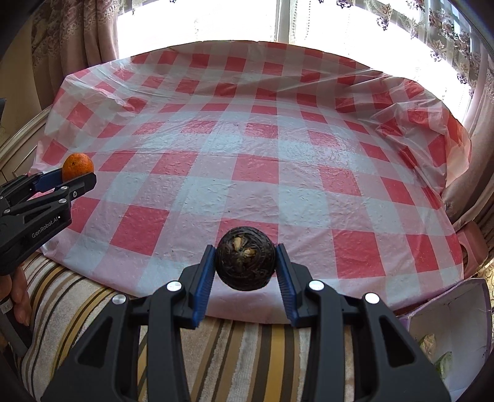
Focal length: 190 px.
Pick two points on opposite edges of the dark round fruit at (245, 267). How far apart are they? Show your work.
Physical span ≈ 4.0 cm
Endpoints: (245, 226), (245, 291)
Span in the image = 291 − 226 = 65 px
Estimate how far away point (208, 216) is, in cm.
18.9
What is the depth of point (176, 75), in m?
0.45
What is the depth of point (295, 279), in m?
0.08
